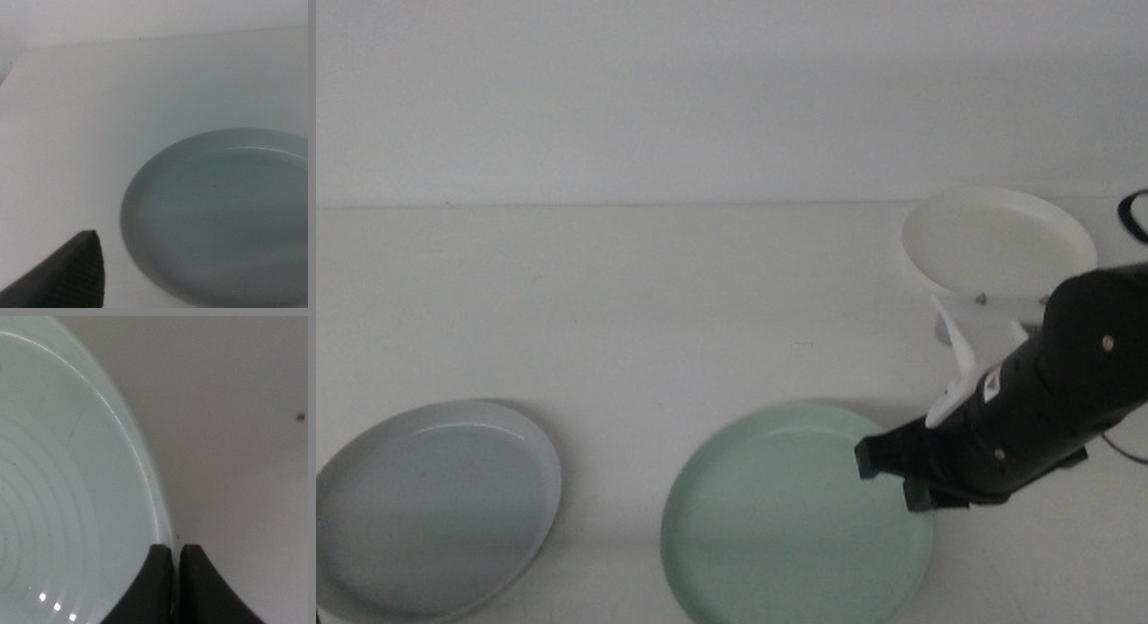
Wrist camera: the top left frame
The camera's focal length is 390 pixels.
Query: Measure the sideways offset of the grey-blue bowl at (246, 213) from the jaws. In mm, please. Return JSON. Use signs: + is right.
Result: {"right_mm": 24}
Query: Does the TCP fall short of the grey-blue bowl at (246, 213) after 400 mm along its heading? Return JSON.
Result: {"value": false}
